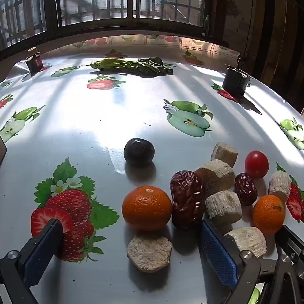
How wide must the gripper open to fit around the dark plum near (138,151)?
~2.7 centimeters
So how far away from us is the small date near (245,189) in this picture?
~11.1 centimeters
depth from camera for the dark plum near (138,151)
~13.2 centimeters
